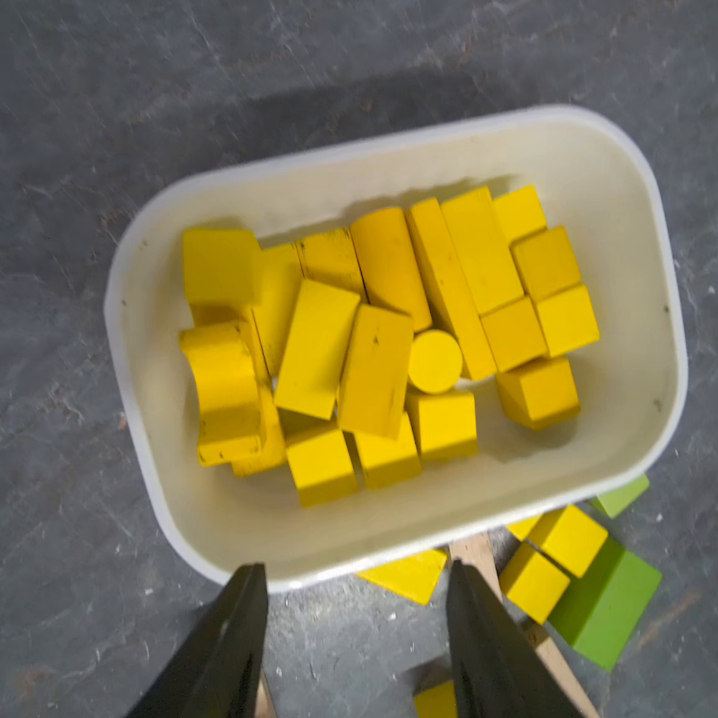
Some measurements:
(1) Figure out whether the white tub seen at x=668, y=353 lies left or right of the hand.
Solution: Right.
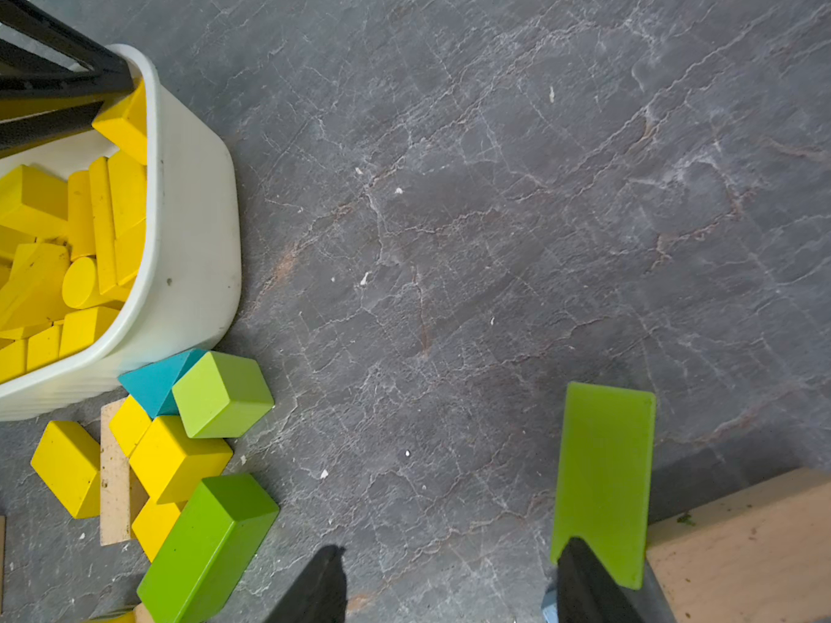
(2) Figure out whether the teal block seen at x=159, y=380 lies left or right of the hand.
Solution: Left.
